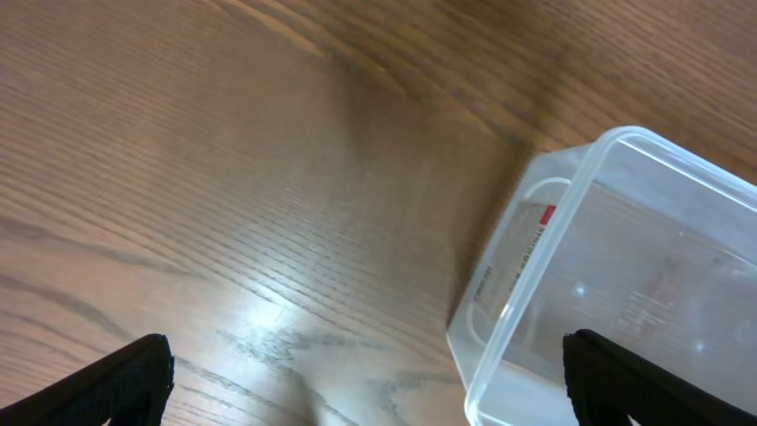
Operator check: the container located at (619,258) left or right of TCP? right
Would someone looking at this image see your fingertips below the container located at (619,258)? yes
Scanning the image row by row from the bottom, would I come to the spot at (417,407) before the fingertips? yes
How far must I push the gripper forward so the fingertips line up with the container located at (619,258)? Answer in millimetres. around 191 mm
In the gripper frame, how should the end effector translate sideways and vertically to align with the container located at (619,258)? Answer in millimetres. right 193 mm, down 96 mm
